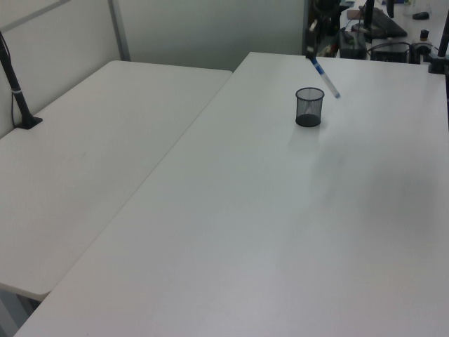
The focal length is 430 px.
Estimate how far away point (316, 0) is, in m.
1.077
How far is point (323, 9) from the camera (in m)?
1.076
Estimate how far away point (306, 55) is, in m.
1.175
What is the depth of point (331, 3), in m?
1.065
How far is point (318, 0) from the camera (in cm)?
107.1
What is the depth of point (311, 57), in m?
1.176
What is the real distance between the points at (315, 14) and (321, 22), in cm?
2.8
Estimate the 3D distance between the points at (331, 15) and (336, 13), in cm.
1.9
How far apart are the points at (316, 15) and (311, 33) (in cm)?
4.6
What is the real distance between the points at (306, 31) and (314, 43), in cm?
4.6
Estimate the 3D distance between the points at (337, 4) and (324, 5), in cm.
3.6
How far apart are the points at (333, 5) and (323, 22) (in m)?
0.053
